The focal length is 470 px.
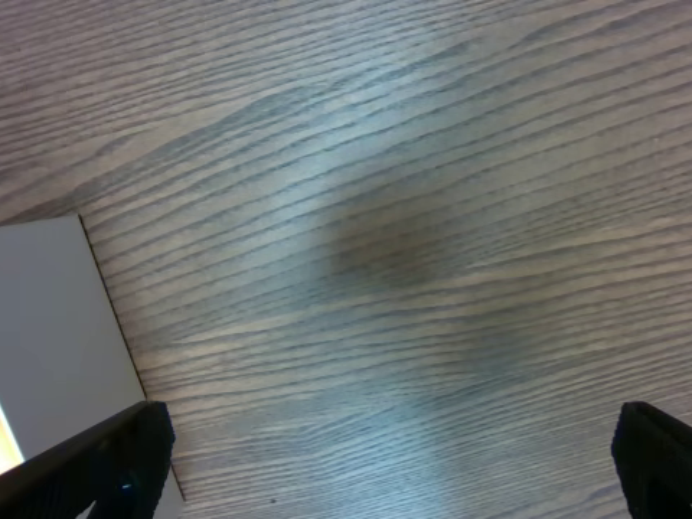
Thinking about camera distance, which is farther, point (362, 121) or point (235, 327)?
point (235, 327)

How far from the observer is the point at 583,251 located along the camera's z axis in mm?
258

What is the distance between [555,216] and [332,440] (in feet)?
0.623

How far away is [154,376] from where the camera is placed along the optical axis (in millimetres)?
293

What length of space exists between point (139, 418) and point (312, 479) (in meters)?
0.239

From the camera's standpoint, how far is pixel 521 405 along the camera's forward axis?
27.9 cm

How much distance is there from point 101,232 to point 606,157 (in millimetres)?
287

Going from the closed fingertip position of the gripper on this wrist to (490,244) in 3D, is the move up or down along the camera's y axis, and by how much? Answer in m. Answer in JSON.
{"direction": "up", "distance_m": 0.043}

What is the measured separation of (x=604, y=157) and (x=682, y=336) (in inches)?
4.69

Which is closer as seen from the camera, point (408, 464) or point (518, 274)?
point (518, 274)

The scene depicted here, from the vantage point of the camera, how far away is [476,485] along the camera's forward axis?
29.1 cm

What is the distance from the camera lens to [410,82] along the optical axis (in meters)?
0.248

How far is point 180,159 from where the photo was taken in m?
0.266

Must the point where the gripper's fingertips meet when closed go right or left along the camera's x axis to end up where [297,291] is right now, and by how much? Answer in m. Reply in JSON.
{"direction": "left", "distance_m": 0.035}

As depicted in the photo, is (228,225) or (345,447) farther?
(345,447)

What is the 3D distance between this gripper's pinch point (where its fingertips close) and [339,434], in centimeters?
21.0

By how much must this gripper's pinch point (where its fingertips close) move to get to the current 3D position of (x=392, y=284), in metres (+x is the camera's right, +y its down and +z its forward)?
(0.020, -0.020, 0.176)

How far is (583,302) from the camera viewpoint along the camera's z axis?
26.3 cm

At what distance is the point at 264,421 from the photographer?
0.293m

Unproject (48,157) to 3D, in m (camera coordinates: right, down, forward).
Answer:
(-0.164, -0.056, 0.271)

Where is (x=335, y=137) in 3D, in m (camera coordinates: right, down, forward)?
(-0.005, -0.067, 0.257)

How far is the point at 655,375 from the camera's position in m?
0.268

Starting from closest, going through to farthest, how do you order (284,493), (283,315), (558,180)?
(558,180) → (283,315) → (284,493)

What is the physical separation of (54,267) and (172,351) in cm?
7.8

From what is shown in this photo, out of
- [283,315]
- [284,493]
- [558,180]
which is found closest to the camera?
[558,180]

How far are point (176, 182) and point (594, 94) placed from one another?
0.234 m

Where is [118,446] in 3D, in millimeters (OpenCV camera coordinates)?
(-38, 31, 82)
